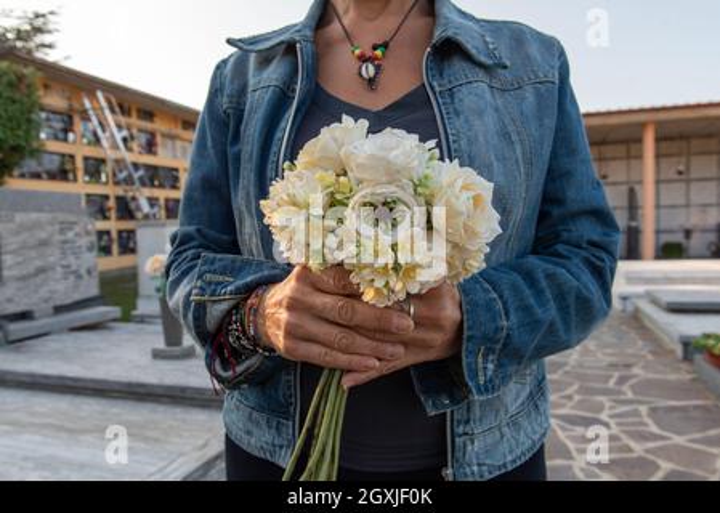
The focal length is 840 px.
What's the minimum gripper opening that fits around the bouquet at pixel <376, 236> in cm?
Just about 19.5 cm.
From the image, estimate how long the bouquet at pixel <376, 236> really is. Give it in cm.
close to 30.6 cm
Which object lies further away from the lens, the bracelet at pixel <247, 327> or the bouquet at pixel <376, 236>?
The bracelet, it's more distant.
